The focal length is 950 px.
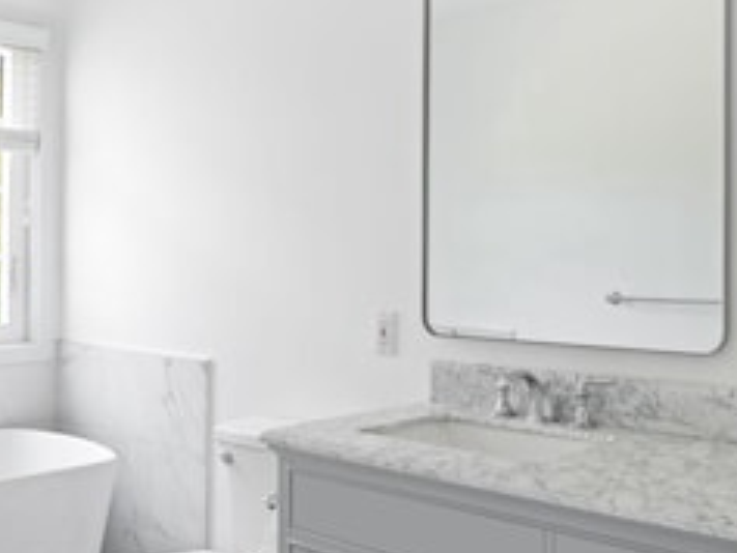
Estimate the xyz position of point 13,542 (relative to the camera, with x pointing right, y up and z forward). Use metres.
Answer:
(-1.05, -0.79, 2.88)

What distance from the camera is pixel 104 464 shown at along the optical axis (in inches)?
122

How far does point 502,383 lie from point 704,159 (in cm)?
70

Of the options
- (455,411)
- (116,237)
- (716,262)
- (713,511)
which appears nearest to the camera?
(713,511)

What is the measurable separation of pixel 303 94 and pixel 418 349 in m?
0.86

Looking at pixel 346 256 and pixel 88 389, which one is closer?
pixel 346 256

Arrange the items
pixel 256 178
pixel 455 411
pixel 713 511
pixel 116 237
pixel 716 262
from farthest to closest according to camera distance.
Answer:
1. pixel 116 237
2. pixel 256 178
3. pixel 455 411
4. pixel 716 262
5. pixel 713 511

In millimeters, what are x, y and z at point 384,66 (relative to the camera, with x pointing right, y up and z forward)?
(45, 580, 2616)

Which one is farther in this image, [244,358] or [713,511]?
[244,358]

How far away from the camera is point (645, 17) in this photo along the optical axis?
210 centimetres

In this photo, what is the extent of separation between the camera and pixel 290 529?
2.02 m

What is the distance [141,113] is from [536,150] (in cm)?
171

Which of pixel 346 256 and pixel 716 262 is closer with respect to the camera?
pixel 716 262

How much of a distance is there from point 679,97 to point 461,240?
2.16 feet

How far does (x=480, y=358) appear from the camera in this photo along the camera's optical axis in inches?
94.5

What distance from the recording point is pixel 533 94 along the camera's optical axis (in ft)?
7.57

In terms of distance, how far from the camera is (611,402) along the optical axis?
2.13 metres

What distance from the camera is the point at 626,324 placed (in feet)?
6.96

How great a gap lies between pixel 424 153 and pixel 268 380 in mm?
907

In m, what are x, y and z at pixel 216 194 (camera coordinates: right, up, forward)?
(-0.50, 0.27, 3.14)

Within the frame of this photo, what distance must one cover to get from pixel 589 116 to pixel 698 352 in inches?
23.7

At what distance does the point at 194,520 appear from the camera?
3240 millimetres

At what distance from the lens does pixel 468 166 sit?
2.43 meters
